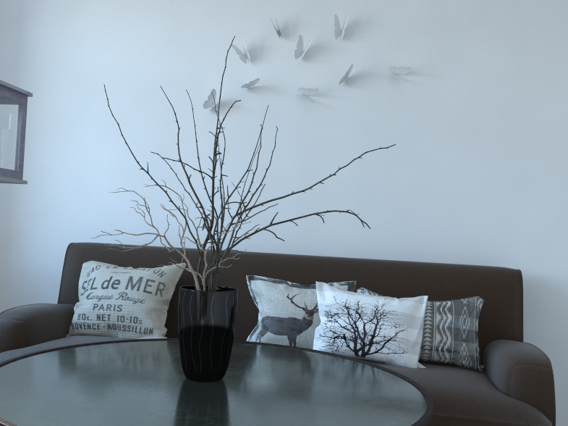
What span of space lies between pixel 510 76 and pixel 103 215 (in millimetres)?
2138

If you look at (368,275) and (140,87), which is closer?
(368,275)

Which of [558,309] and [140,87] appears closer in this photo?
[558,309]

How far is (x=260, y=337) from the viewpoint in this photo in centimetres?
271

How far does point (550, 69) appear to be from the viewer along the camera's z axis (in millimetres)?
3016

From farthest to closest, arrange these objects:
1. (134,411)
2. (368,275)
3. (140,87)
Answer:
(140,87)
(368,275)
(134,411)

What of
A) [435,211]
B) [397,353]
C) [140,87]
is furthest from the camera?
[140,87]

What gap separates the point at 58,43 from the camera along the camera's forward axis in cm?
343

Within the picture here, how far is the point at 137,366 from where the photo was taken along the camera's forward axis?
6.67 feet

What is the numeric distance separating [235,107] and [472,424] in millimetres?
1882

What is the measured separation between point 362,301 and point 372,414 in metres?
0.96

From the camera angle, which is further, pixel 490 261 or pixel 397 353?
pixel 490 261

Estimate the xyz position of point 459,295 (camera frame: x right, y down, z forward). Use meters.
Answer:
(0.75, 0.36, 2.80)

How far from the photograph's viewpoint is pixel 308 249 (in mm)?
3177

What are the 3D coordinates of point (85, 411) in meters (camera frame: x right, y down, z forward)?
(-0.48, 0.48, 1.53)

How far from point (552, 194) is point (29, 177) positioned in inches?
105

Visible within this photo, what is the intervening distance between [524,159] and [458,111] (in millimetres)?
370

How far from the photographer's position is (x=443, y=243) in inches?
121

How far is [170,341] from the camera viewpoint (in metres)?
2.47

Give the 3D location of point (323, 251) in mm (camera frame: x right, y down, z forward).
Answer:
(191, 186, 3165)

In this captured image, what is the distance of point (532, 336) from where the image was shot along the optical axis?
2997mm

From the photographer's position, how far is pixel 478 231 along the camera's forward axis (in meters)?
3.05

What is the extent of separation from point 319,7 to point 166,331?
1.74 m
